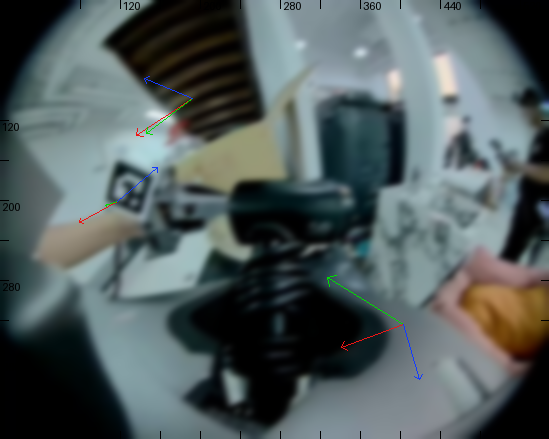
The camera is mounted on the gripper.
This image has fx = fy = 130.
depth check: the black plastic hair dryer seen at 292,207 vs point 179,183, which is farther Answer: point 179,183
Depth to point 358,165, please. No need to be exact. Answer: around 71 cm
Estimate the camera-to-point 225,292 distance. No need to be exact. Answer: around 8 cm
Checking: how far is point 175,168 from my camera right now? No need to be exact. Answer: around 40 cm
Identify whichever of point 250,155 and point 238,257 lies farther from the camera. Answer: point 250,155
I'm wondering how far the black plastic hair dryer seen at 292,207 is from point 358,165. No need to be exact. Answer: around 84 cm
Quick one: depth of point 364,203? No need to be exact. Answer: around 82 cm
